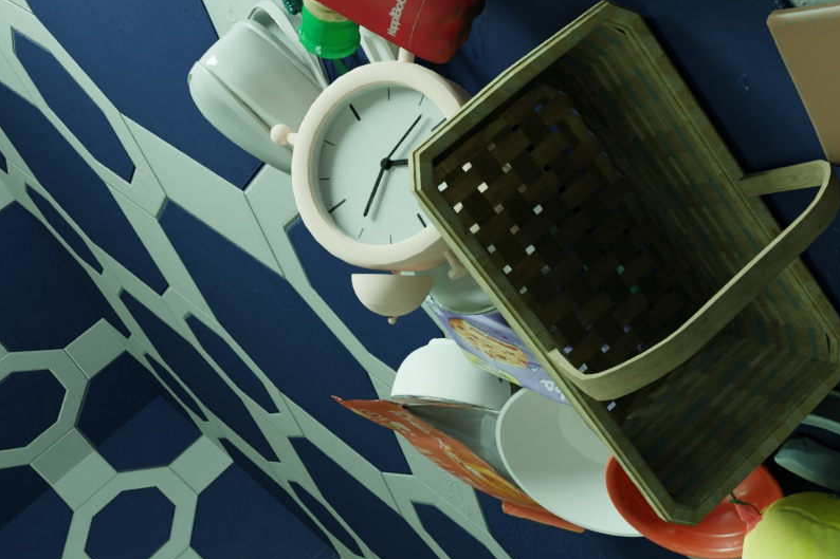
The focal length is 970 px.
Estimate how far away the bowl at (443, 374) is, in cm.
92.1
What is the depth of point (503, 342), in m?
0.68
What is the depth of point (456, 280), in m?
0.63
